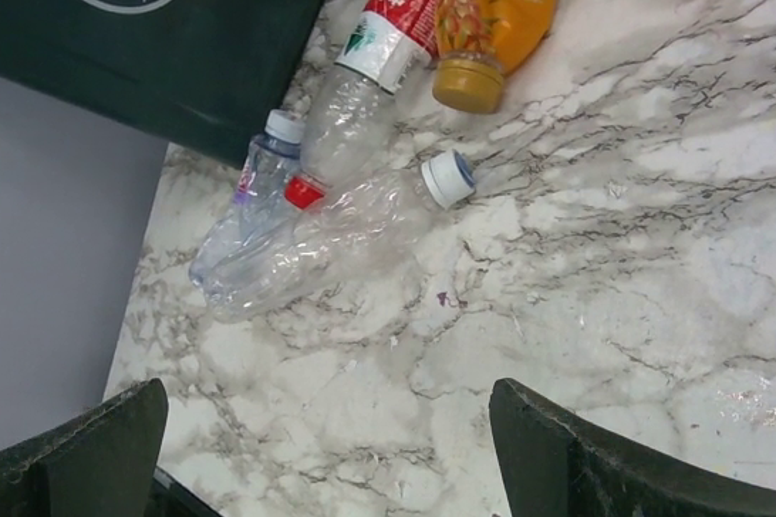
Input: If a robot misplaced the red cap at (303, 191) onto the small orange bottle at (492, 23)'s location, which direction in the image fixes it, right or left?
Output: Left
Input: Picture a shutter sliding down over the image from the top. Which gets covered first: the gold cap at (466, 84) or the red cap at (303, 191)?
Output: The gold cap
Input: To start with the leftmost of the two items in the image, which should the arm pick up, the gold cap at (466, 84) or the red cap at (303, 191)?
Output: The red cap
